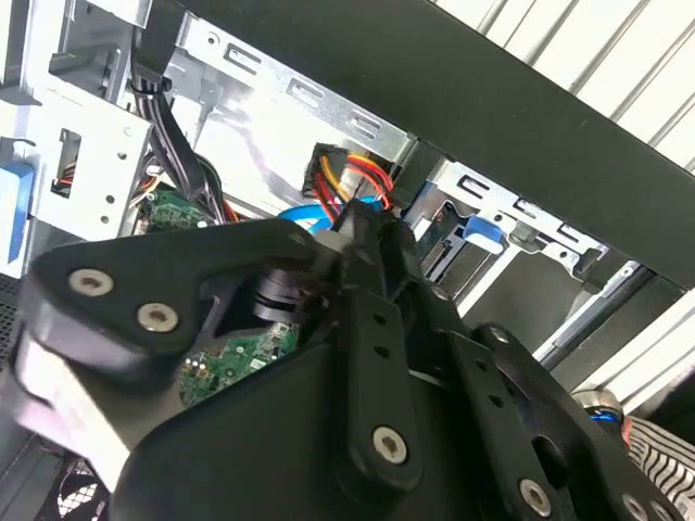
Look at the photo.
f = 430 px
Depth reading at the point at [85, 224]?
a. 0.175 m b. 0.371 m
a
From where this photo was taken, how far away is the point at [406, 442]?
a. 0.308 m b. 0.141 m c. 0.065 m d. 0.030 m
c
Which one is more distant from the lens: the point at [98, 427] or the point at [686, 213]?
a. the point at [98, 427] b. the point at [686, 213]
b
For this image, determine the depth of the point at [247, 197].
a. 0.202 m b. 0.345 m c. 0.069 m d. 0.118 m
b
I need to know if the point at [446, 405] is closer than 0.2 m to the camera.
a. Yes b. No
a
